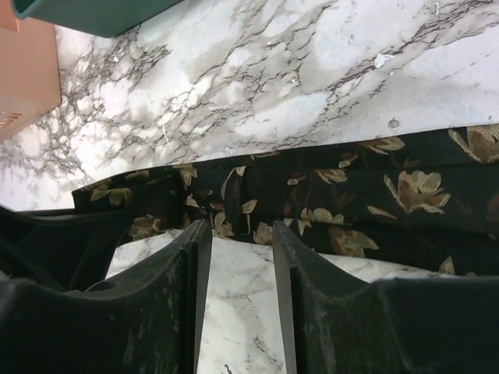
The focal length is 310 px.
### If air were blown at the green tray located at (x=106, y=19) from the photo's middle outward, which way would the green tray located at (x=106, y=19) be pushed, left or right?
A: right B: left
B: left

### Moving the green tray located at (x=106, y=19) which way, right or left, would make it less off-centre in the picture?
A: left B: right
B: right

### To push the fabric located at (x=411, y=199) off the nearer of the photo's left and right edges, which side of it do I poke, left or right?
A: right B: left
B: left

